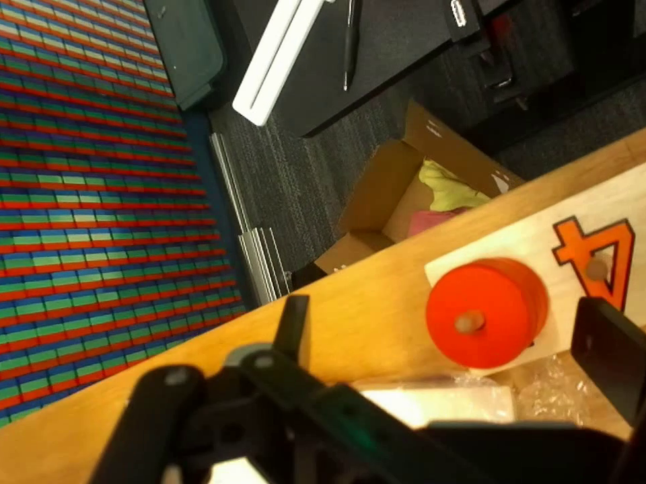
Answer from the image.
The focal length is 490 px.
How far does point (431,95) lie from the point of view of this shot?
Answer: 111.9 cm
How far does point (309,259) lie from the point of view of this shot?
Answer: 131.4 cm
How far does point (13,329) lie from the point of view of this shot?
Answer: 80.1 cm
